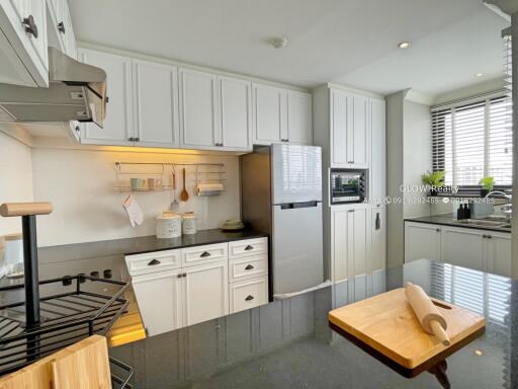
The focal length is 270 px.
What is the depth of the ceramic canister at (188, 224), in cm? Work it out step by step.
Opposite edges: (188, 211), (189, 234)
Actual span ~ 22.4 cm
Apparent span = sqrt((189 - 188)**2 + (234 - 211)**2) = 23 px
Distance from the camera = focal length * actual span / apparent span = 270 * 22.4 / 23 = 263.0 cm
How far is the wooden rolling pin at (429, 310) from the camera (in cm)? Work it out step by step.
Opposite edges: (406, 282), (448, 345)
Actual span ~ 20.4 cm
Apparent span = sqrt((448 - 406)**2 + (345 - 282)**2) = 76 px
Distance from the camera = focal length * actual span / apparent span = 270 * 20.4 / 76 = 72.5 cm
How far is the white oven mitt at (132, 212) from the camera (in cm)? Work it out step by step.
Opposite edges: (128, 195), (140, 225)
Actual span ~ 29.1 cm
Apparent span = sqrt((140 - 128)**2 + (225 - 195)**2) = 32 px
Distance from the camera = focal length * actual span / apparent span = 270 * 29.1 / 32 = 245.5 cm
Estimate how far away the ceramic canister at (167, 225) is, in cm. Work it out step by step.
Opposite edges: (168, 211), (168, 238)
Actual span ~ 24.8 cm
Apparent span = 238 - 211 = 27 px
Distance from the camera = focal length * actual span / apparent span = 270 * 24.8 / 27 = 248.0 cm
